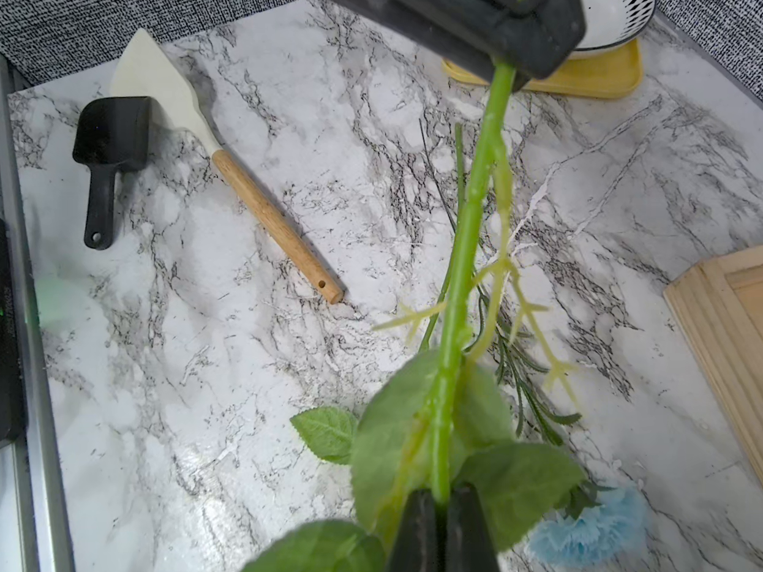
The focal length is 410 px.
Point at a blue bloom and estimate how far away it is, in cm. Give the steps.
Pixel: (583, 541)
Edge pixels: (537, 558), (645, 506)
Size in pixels = sqrt((645 - 537)^2 + (558 - 506)^2) = 120 px
Physical size ≈ 7.0 cm
Depth = focal length * physical size / size in pixels = 410 * 7.0 / 120 = 23.9 cm
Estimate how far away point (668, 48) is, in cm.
48.3
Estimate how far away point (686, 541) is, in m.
0.28
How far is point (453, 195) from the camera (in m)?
0.39
